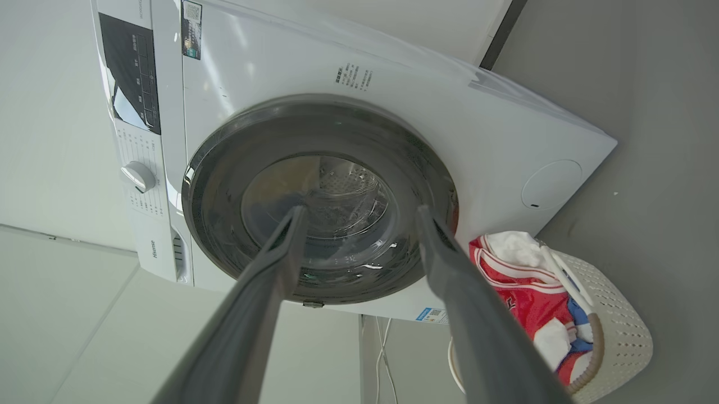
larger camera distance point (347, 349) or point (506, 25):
Point (347, 349)
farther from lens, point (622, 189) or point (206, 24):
Point (622, 189)
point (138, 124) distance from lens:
43.1 centimeters
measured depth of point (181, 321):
122.4 centimeters
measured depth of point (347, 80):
38.7 centimeters
